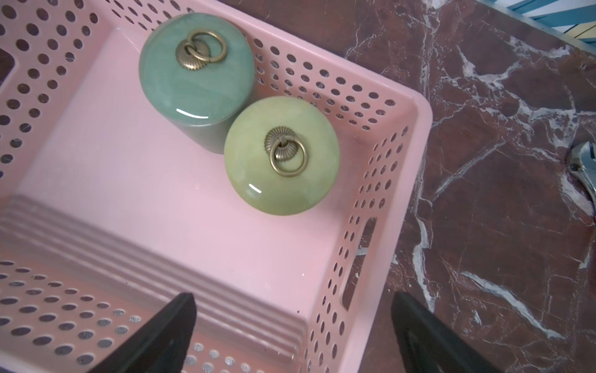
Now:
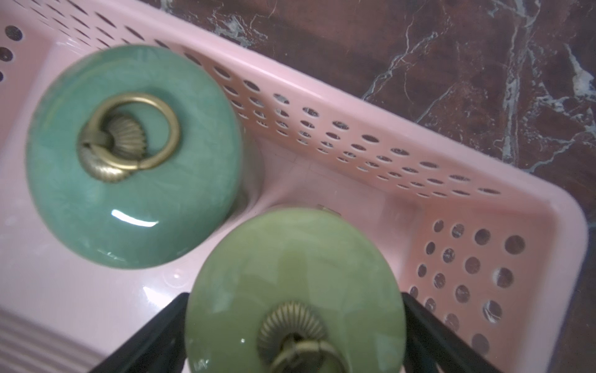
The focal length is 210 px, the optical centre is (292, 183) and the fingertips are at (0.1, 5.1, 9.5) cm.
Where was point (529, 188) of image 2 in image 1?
[405, 93]
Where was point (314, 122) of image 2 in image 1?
[293, 68]
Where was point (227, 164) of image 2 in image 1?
[248, 70]
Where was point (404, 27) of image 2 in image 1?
[354, 30]
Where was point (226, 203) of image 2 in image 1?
[247, 90]
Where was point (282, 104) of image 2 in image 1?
[275, 55]
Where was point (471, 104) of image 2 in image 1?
[399, 79]
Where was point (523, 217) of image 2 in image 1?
[406, 115]
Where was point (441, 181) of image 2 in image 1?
[367, 103]
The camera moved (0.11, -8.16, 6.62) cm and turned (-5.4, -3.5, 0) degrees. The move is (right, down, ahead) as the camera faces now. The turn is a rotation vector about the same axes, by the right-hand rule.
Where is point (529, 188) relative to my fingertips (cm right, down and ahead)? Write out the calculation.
Match in image 1: (405, 93)
Lens distortion: small, but non-square pixels can throw off triangulation
Depth ~ 8.3 cm
Right of the camera = (x - centre x) * depth / focal length = (529 - 292) * 8.3 / 210 = 9.4 cm
Down from the camera = (y - centre y) * depth / focal length = (188 - 183) * 8.3 / 210 = 0.2 cm
Offset = (right, down, depth) - fingertips = (9.4, 0.2, 8.3) - (0.1, 5.1, 9.5) = (9.3, -4.9, -1.2) cm
Would the fingertips close on that exact spot? no
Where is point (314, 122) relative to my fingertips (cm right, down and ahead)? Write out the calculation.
Match in image 1: (293, 68)
Lens distortion: small, but non-square pixels can throw off triangulation
Depth ~ 10.6 cm
Right of the camera ~ 1.1 cm
Down from the camera ~ -2.9 cm
Offset = (right, down, depth) - fingertips = (1.1, -2.9, 10.6) - (0.1, 5.1, 9.5) = (1.0, -8.0, 1.1) cm
Would the fingertips close on that exact spot? no
